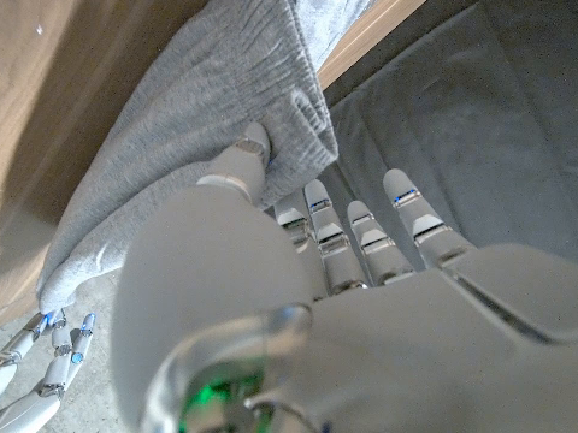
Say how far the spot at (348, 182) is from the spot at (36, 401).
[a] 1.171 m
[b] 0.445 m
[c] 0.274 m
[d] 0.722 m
[d] 0.722 m
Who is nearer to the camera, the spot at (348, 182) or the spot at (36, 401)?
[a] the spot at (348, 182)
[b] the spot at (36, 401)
[b] the spot at (36, 401)
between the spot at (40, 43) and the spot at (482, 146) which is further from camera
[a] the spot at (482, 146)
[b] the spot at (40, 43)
[a] the spot at (482, 146)
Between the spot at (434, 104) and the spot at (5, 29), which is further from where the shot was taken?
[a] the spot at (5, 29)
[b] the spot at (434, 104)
[b] the spot at (434, 104)
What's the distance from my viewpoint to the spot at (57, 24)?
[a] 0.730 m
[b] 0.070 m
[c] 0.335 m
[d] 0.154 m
[d] 0.154 m
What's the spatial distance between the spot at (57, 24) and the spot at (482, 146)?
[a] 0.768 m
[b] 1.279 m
[a] 0.768 m
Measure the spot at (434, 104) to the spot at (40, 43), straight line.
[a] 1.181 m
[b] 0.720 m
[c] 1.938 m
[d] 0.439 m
[b] 0.720 m
